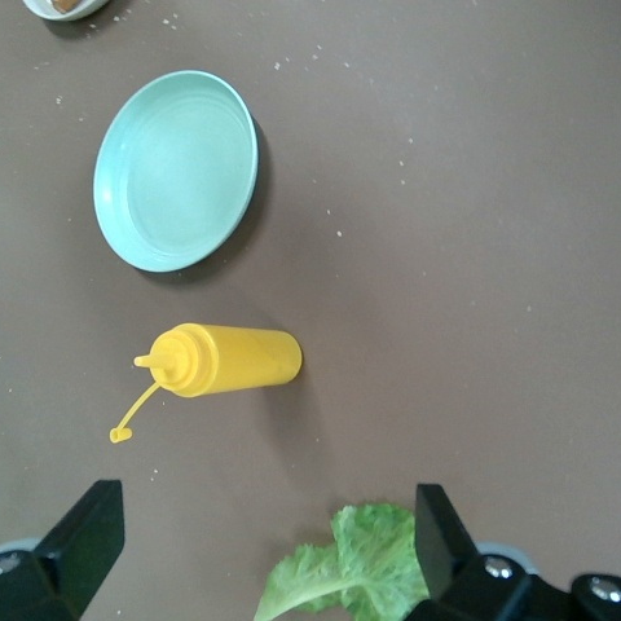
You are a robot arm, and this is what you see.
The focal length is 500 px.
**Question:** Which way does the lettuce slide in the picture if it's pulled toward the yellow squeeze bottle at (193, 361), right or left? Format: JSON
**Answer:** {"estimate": "left"}

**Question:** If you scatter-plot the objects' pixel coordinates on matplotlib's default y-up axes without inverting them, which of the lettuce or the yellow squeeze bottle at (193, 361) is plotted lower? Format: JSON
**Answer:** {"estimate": "the yellow squeeze bottle"}

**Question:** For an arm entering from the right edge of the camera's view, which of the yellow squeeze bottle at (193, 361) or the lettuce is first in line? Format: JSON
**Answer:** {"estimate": "the lettuce"}

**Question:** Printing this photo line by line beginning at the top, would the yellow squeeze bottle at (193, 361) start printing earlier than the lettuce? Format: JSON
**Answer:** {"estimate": "yes"}

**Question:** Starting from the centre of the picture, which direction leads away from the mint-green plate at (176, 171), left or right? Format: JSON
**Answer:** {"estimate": "right"}

